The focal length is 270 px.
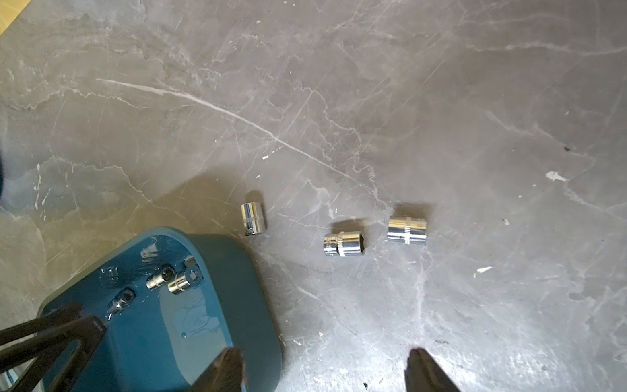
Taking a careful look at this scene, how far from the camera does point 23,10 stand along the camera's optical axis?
0.418 metres

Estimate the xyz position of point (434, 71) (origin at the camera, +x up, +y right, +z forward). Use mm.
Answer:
(82, 86, 195)

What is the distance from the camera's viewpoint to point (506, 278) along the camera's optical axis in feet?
0.569

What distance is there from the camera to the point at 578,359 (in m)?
0.158

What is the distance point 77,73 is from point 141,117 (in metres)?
0.140

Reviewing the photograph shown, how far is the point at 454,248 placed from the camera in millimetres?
186

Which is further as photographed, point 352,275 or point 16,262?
point 16,262

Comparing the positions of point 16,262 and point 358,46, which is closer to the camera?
point 358,46

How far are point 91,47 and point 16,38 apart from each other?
18.9 centimetres

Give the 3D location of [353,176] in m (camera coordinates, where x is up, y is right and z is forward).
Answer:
(0.014, 0.032, 0.215)

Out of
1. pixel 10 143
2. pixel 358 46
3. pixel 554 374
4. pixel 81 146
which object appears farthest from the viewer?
pixel 10 143

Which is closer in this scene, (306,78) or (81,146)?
(306,78)

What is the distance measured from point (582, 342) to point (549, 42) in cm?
17.1

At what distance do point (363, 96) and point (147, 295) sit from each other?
294mm

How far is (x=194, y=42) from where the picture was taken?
0.939 feet

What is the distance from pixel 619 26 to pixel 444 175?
11.9cm

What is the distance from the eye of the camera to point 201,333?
0.267m

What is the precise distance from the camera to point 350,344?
0.693 feet

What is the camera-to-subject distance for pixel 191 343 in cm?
27.2

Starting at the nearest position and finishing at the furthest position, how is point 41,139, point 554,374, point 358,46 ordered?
1. point 554,374
2. point 358,46
3. point 41,139

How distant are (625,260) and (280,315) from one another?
0.233 metres

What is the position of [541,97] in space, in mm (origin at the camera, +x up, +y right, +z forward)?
(57, 142, 171)

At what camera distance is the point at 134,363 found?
0.985 feet
